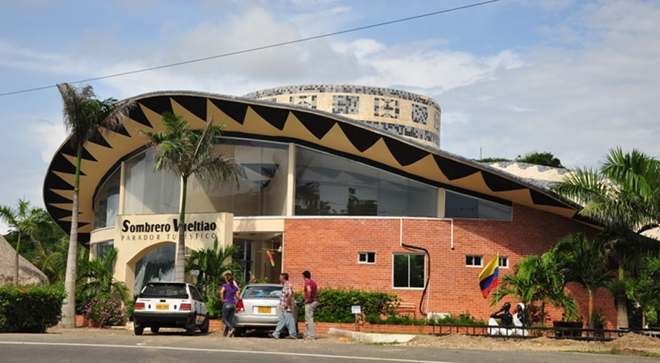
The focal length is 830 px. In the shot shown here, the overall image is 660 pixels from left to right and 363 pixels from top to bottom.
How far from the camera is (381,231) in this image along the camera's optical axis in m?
28.6

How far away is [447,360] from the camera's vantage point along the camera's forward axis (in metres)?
13.7

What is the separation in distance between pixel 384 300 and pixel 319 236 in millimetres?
3725

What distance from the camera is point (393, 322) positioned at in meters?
25.8

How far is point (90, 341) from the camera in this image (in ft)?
53.9

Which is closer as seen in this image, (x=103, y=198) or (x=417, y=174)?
(x=417, y=174)

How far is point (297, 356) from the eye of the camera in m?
13.9

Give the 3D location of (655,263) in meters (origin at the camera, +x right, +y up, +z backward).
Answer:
(7.90, -2.00, -20.25)

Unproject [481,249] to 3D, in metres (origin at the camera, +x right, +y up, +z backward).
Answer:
(5.12, -2.31, -28.14)

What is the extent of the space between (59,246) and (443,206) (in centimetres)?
3967

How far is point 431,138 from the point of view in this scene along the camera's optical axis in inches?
1732

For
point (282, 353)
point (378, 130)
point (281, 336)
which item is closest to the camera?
point (282, 353)

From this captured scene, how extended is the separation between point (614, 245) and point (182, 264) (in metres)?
13.5

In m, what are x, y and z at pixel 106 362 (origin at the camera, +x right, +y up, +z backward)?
(-3.32, -2.68, -12.38)

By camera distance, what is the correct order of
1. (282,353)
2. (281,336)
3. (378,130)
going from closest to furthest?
(282,353) < (281,336) < (378,130)

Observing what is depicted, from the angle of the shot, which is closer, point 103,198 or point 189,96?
point 189,96

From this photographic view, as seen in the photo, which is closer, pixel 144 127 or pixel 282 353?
pixel 282 353

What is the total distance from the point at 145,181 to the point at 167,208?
1977 mm

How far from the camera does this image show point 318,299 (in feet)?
87.8

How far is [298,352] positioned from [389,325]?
36.4ft

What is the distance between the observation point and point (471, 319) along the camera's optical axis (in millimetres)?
27203

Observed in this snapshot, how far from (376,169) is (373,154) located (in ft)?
2.41

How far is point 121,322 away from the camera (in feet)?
95.0
